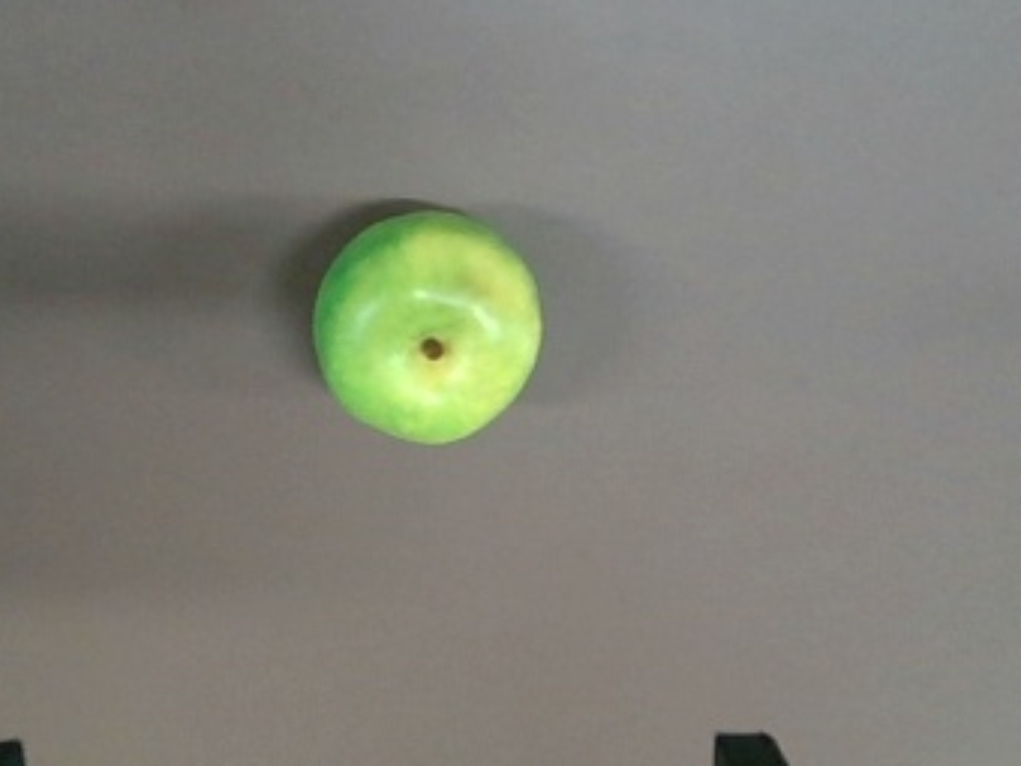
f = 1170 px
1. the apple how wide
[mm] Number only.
79
